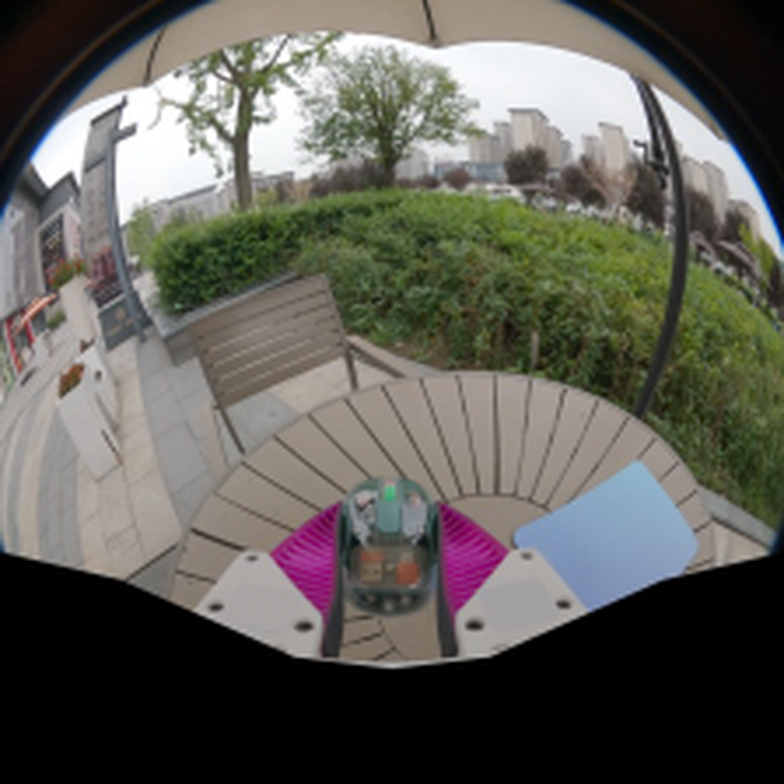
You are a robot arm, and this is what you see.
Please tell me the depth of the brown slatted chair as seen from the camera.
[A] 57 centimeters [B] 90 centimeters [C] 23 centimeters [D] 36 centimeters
[B]
